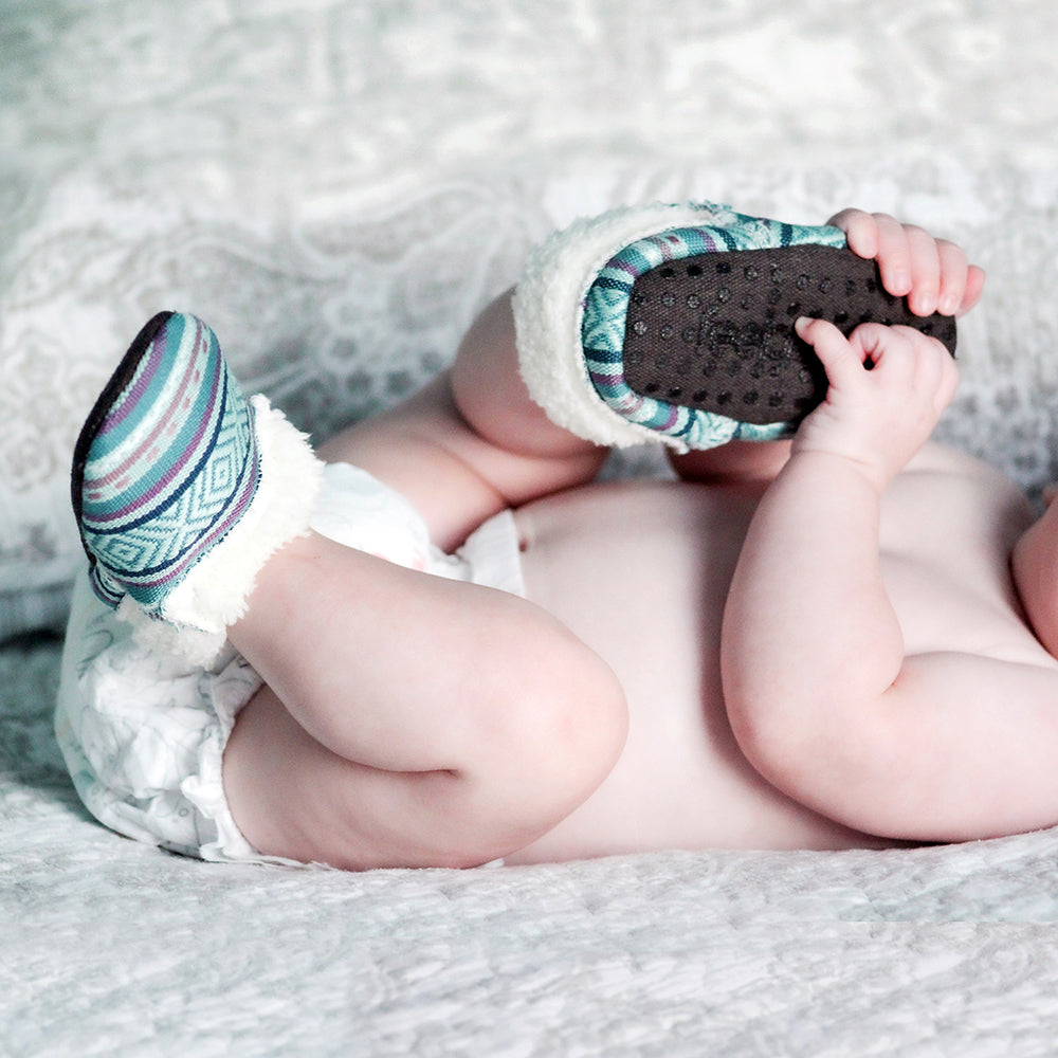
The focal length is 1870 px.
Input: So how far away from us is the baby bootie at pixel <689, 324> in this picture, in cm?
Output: 52.8
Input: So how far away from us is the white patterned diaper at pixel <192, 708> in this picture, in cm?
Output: 54.6
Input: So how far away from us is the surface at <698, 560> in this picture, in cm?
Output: 57.4
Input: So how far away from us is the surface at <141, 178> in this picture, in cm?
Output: 74.4
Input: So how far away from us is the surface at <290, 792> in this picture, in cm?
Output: 51.9
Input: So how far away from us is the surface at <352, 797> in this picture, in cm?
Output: 50.9
